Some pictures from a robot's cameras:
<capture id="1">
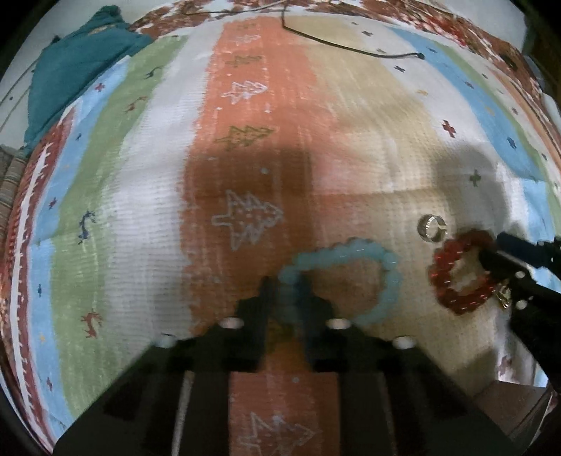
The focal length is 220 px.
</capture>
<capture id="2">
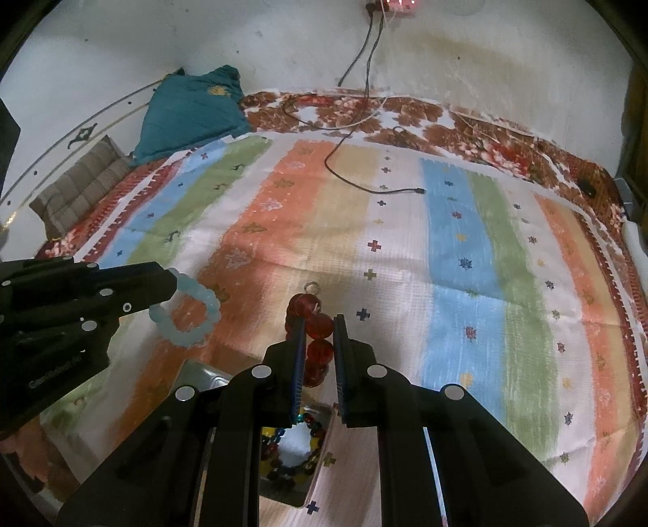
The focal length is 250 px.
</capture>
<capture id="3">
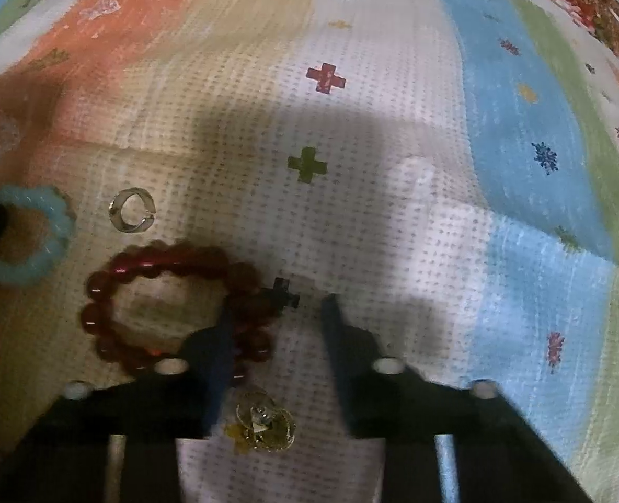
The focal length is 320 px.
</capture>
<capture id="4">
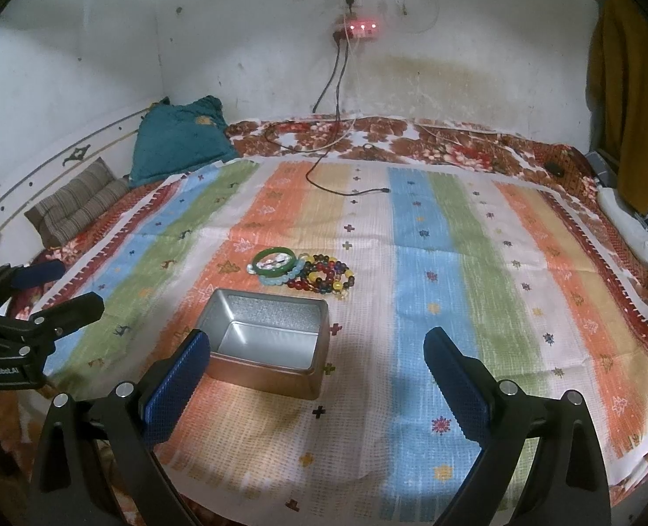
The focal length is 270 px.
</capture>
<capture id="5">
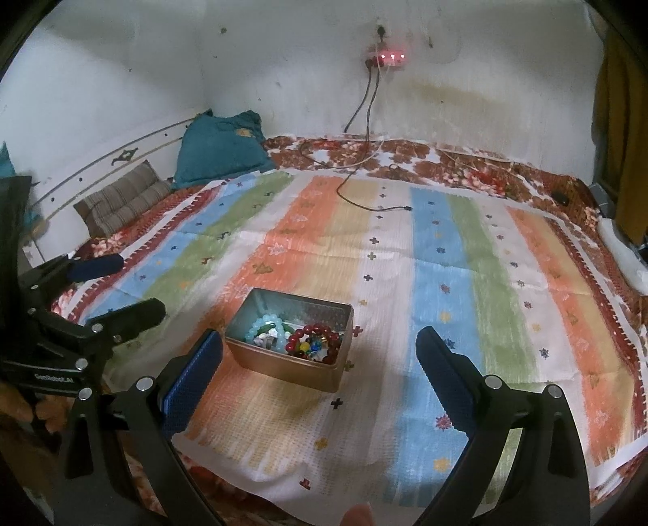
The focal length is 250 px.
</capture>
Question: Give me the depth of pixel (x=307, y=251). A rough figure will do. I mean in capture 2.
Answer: 35 centimetres.

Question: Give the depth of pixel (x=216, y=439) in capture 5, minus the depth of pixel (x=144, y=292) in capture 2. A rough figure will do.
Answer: 11 centimetres.

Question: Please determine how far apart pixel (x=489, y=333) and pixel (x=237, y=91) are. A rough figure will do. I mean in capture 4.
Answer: 127 centimetres.

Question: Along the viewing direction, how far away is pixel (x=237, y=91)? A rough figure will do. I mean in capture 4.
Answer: 100 centimetres.

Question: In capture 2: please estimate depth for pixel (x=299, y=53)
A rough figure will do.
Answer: 69 centimetres.

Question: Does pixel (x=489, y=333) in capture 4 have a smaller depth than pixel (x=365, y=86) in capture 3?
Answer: No.

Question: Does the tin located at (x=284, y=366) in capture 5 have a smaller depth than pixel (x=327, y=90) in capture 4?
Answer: Yes.

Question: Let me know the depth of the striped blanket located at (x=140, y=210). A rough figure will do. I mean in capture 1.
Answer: 13 centimetres.

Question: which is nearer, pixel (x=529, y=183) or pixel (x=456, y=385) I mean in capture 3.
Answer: Pixel (x=456, y=385).

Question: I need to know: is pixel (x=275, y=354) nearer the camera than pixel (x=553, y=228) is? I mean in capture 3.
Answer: Yes.

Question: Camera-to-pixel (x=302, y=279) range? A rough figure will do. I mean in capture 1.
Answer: 11 centimetres.

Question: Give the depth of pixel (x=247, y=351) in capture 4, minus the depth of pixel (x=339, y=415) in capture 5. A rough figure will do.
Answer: 7 centimetres.

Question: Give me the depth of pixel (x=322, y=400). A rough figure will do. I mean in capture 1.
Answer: 9 centimetres.

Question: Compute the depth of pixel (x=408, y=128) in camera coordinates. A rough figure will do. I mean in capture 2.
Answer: 64 centimetres.

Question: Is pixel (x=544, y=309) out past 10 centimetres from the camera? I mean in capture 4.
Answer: Yes.

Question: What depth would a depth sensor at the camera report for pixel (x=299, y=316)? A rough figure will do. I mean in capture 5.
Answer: 35 centimetres.

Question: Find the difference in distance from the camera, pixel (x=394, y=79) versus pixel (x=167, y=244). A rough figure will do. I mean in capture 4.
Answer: 36 centimetres.

